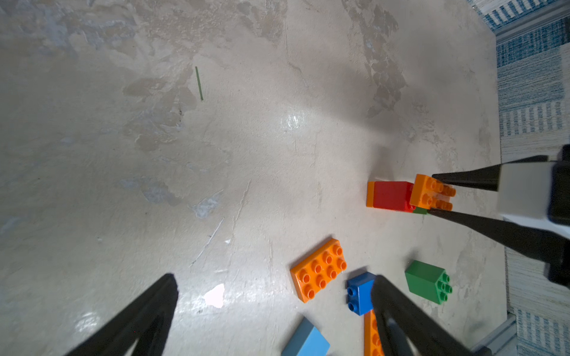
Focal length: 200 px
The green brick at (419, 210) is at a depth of 9 inches.
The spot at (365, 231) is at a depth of 10 inches.
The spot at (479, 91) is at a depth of 19 inches.
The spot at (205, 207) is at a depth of 6 inches.
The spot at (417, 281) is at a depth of 11 inches.
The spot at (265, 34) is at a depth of 8 inches.
